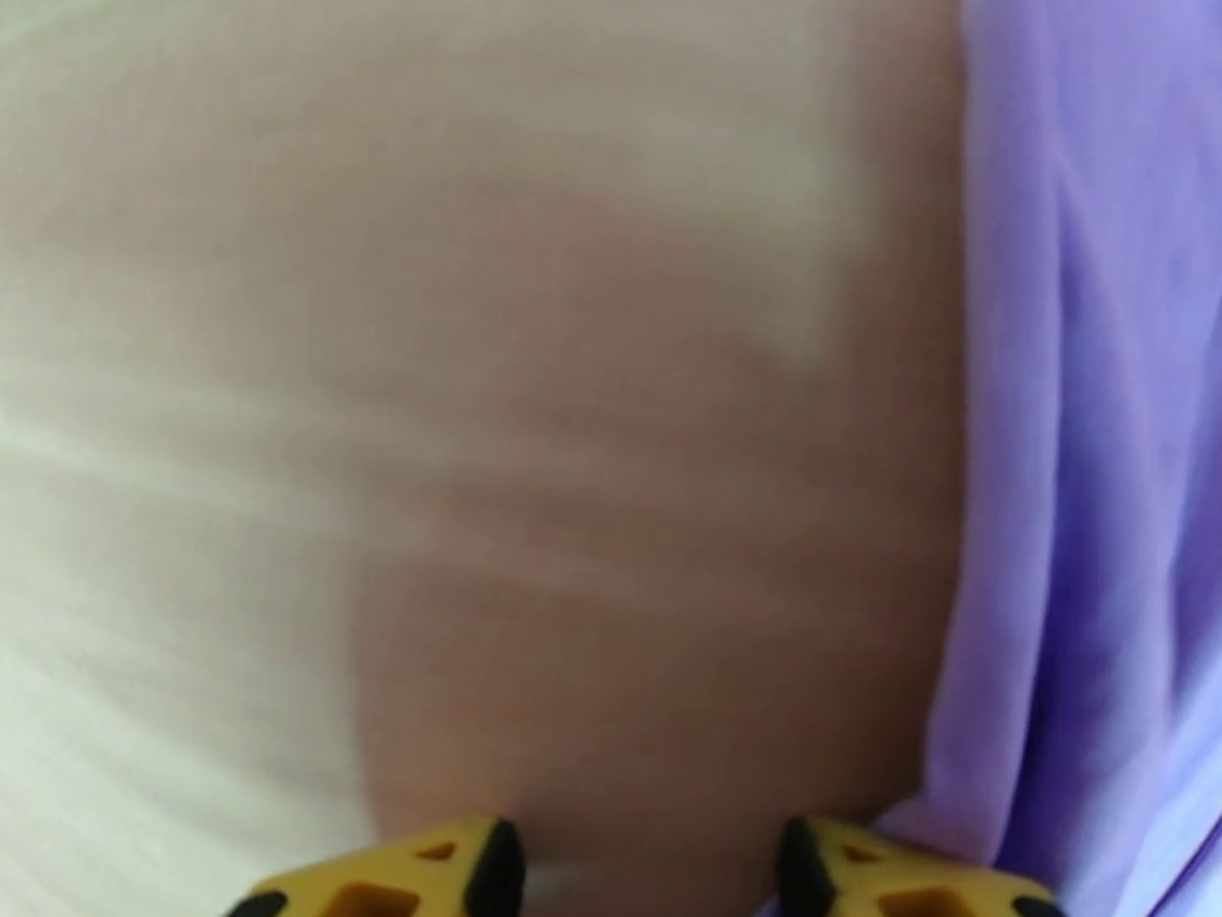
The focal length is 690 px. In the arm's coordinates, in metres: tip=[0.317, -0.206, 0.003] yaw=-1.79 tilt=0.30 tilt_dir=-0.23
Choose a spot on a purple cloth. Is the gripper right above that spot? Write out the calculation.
Purple cloth: pixel (1105, 762)
Where the gripper would land: (657, 845)
Gap right in the image ≈ 0.064 m
Gap up in the image ≈ 0.015 m
Image right, in the arm's axes = (cos(yaw), sin(yaw)) = (cos(-1.79), sin(-1.79)) = (-0.217, -0.976)
Image up, in the arm's axes = (-sin(yaw), cos(yaw)) = (0.976, -0.217)
Move = gap right × image right + gap up × image up = 0.064 × (-0.217, -0.976) + 0.015 × (0.976, -0.217) = (0.001, -0.066) m
Target = tip + move = (0.317, -0.206) + (0.001, -0.066) = (0.318, -0.272) m
Distance to move = √(0.001² + (-0.066)²) = 0.066 m
Lined up (within 0.02 m)? 0.066 ≥ 0.02, so no
